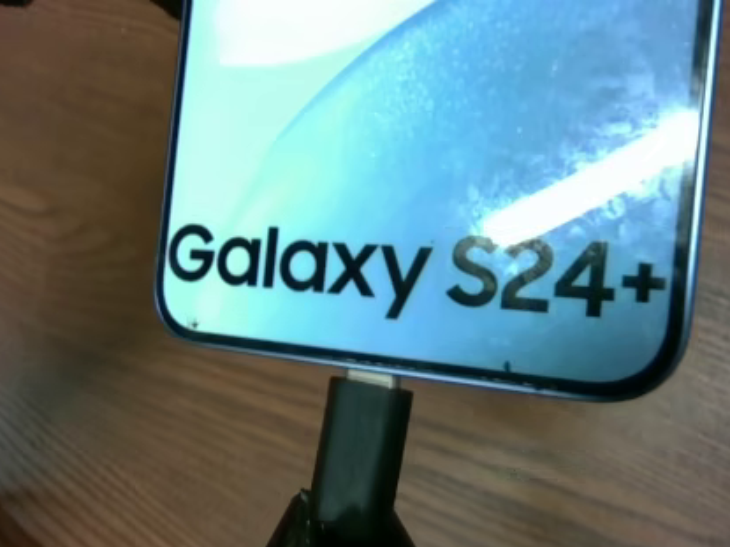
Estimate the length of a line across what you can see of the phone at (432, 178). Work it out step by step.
Real size ≈ 7.1 cm
Opposite edges: (170, 153), (700, 204)
Size in pixels = √((700 - 170)² + (204 - 153)²) = 532 px
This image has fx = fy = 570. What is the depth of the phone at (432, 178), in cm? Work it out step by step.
Distance from the camera = focal length × real size / size in pixels = 570 × 7.1 / 532 = 7.6 cm
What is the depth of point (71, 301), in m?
0.37
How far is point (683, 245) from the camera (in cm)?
6.6
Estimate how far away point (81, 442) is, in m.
0.34
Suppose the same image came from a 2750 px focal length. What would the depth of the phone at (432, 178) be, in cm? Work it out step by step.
Distance from the camera = focal length × real size / size in pixels = 2750 × 7.1 / 532 = 36.7 cm
